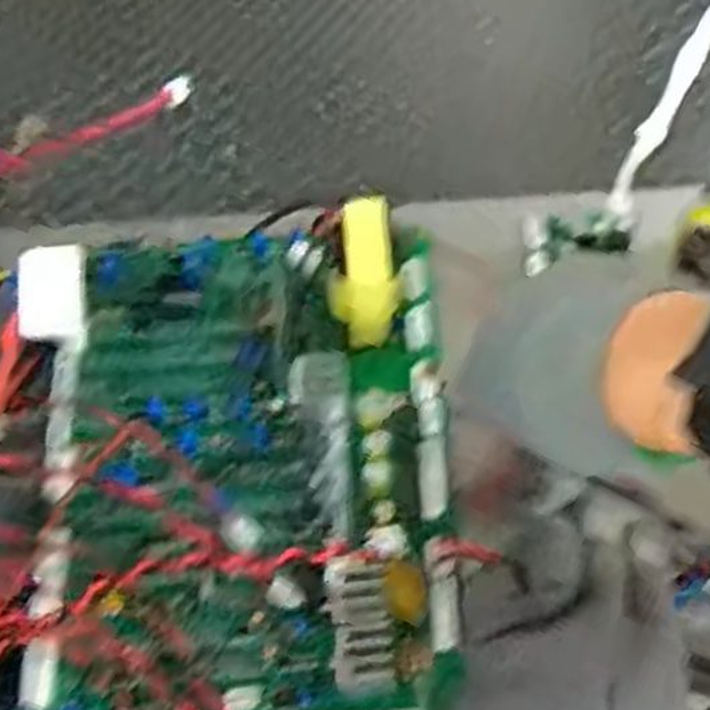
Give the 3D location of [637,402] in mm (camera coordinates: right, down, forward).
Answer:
(91, 15, 313)

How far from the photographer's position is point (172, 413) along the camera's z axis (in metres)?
0.453

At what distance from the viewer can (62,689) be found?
0.396 meters

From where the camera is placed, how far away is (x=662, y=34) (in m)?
1.189

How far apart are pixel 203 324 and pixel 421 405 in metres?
0.109

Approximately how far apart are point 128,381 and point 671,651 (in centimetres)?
26.4

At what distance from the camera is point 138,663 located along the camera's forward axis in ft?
1.325

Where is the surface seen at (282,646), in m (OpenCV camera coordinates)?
(-0.028, 0.115, 0.392)

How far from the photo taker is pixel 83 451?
1.467 feet

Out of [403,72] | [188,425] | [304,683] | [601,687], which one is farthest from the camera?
[403,72]

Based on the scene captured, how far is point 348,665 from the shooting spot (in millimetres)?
366

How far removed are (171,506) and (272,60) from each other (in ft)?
2.871

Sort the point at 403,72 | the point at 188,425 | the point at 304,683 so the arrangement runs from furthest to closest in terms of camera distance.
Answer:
the point at 403,72, the point at 188,425, the point at 304,683

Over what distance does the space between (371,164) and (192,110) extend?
0.201 metres

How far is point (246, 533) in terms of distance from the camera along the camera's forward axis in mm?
414

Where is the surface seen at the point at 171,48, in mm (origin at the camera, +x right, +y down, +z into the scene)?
(-208, -353, 1235)

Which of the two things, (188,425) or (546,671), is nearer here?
(546,671)

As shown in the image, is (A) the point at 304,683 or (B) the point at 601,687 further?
(A) the point at 304,683

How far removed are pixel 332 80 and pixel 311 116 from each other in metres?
0.054

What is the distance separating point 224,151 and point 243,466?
2.480 ft

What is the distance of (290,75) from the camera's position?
3.927ft

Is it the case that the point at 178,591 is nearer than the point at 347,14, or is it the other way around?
the point at 178,591

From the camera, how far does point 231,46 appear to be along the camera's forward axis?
1220mm
